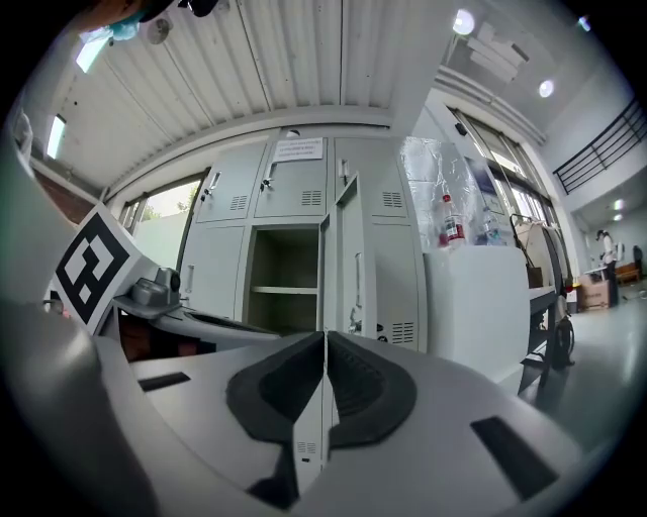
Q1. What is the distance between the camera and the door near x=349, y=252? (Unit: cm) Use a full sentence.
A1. From the lens, the door near x=349, y=252 is about 29.9 cm away.

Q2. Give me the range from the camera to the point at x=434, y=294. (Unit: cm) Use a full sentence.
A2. Looking through the camera, the point at x=434, y=294 is about 42.5 cm away.

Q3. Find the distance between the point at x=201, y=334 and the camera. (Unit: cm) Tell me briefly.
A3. The depth of the point at x=201, y=334 is 7.6 cm.

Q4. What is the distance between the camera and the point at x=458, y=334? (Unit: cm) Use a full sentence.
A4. The point at x=458, y=334 lies at roughly 32.0 cm from the camera.

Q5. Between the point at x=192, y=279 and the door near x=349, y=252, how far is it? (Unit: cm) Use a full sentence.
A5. The real-world distance between the door near x=349, y=252 and the point at x=192, y=279 is approximately 58.2 cm.

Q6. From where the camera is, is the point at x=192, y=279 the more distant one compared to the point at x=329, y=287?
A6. yes

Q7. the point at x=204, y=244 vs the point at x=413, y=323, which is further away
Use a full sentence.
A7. Of the point at x=204, y=244 and the point at x=413, y=323, the more remote from the camera is the point at x=204, y=244.

